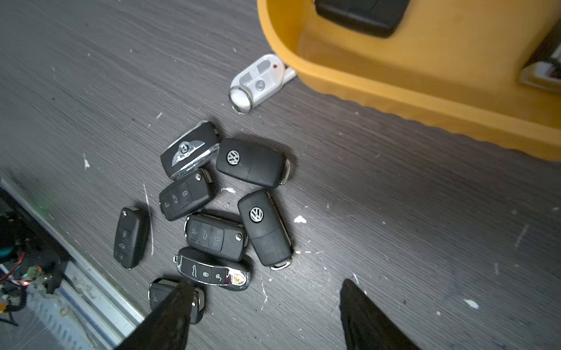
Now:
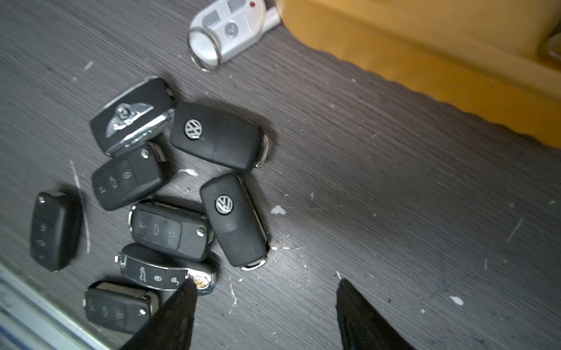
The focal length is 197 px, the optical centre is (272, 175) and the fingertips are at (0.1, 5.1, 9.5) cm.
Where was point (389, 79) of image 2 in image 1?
[385, 112]
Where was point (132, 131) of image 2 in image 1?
[189, 161]
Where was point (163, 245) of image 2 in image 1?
[210, 247]
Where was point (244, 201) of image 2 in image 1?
[271, 211]
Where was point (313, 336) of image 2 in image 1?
[335, 333]
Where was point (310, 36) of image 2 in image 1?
[318, 86]
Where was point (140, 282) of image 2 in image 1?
[192, 277]
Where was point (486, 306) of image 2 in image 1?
[503, 311]
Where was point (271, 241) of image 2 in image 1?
[294, 245]
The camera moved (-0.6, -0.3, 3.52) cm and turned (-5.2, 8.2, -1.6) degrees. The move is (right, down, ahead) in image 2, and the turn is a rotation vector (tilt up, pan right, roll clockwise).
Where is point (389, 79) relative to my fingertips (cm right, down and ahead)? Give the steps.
In image 1: (385, 112)
Lens distortion: small
With the camera's turn undone = (385, 112) rotated by (5.2, -8.2, 1.6) degrees = (355, 100)
Disparity in x = 355 − 389 = -34 px
Pixels from centre = 355 − 272 = 83 px
Depth = (focal length × move right − pixels from centre × move ahead) / disparity = (197 × (-0.6) − 83 × 3.52) / (-34) = (-118.2 − 292.16) / (-34) = -410.36 / (-34) = 12.1 cm
Right of the camera ≈ 7.3 cm
Down from the camera ≈ -5.5 cm
Offset = (right, down, depth) − fingertips = (7.3, -5.5, 12.1) − (0.1, 5.1, 9.5) = (7.2, -10.6, 2.6) cm
Between the fingers? no
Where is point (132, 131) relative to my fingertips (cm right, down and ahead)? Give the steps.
In image 1: (189, 161)
Lens distortion: small
With the camera's turn undone = (189, 161) rotated by (5.2, -8.2, 1.6) degrees = (153, 138)
Disparity in x = 153 − 132 = 21 px
Pixels from centre = 153 − 272 = -119 px
Depth = (focal length × move right − pixels from centre × move ahead) / disparity = (197 × (-0.6) − (-119) × 3.52) / 21 = (-118.2 − (-418.88)) / 21 = 300.68 / 21 = 14.3 cm
Right of the camera ≈ -10.2 cm
Down from the camera ≈ -3.0 cm
Offset = (right, down, depth) − fingertips = (-10.2, -3.0, 14.3) − (0.1, 5.1, 9.5) = (-10.3, -8.1, 4.8) cm
Between the fingers? no
